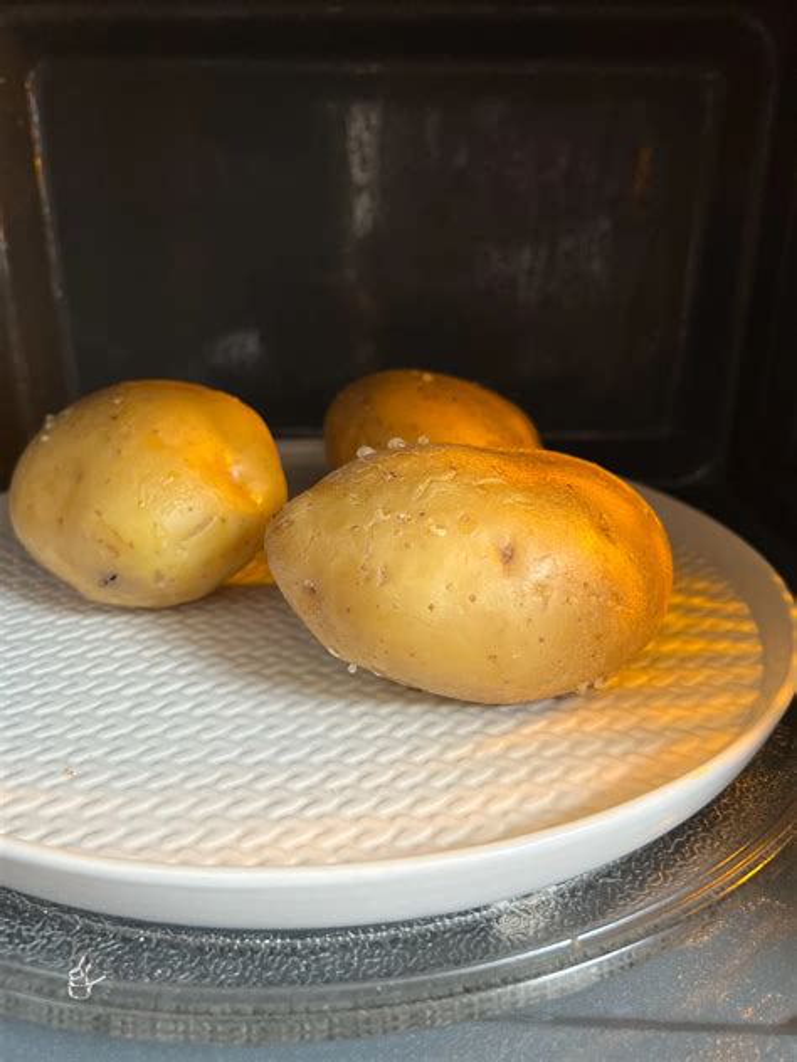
Could a parallel gripper set to 9 centimetres close around the potato at 475,570? True or false?
true
Give me the depth of the potato at 475,570. A rough figure will do. Write numbers in words.
forty centimetres
how long is the thing, the potato at 475,570
A rough figure will do. Write numbers in words.
ten centimetres
